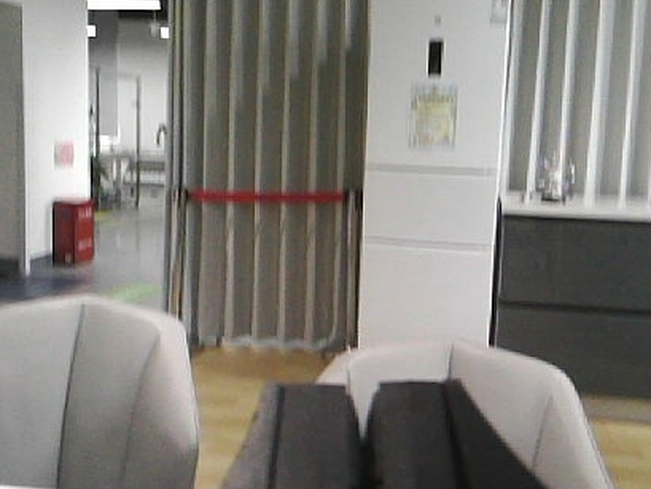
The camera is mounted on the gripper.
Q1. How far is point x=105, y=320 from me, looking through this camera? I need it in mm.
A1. 1316 mm

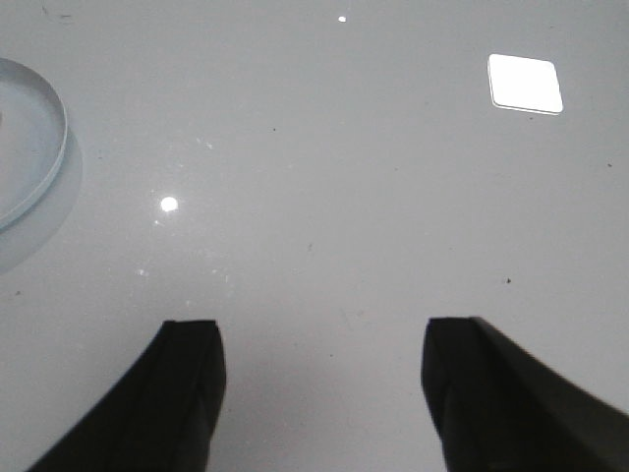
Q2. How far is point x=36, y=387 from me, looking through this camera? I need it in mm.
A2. 299 mm

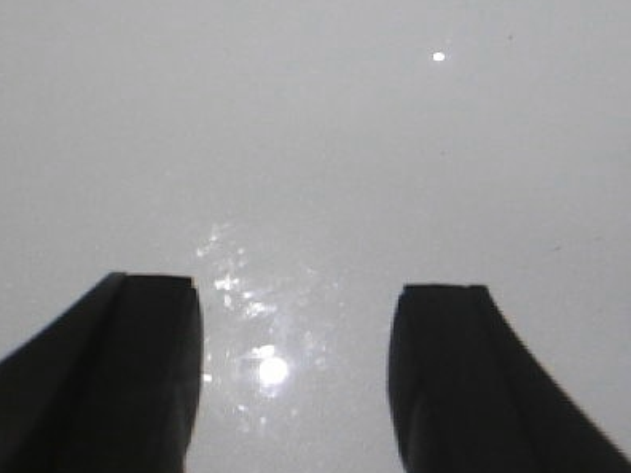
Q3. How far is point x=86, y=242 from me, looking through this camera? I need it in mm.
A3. 449 mm

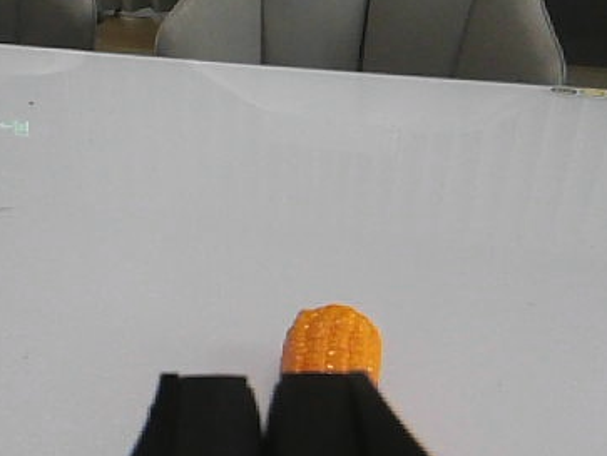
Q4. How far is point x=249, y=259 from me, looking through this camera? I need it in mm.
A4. 519 mm

